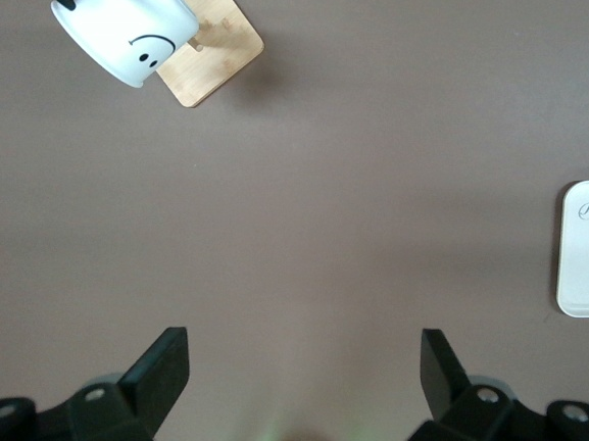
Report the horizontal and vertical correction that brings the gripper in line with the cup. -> Left: 15.3 cm and up: 18.2 cm.
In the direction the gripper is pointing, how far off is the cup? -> 17.2 cm.
